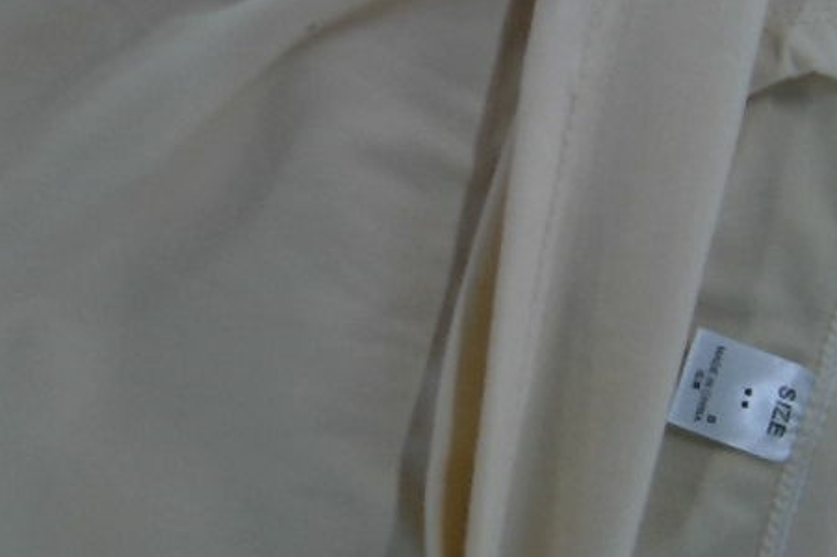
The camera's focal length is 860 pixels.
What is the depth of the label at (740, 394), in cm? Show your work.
True size ≈ 2.0 cm
Edges: (724, 442), (757, 349)
Size in the image = sqrt((757 - 724)^2 + (442 - 349)^2) = 99 px
Depth = focal length * true size / size in the image = 860 * 2.0 / 99 = 17.4 cm
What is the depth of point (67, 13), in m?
0.17
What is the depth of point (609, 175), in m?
0.17
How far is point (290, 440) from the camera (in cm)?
17.3
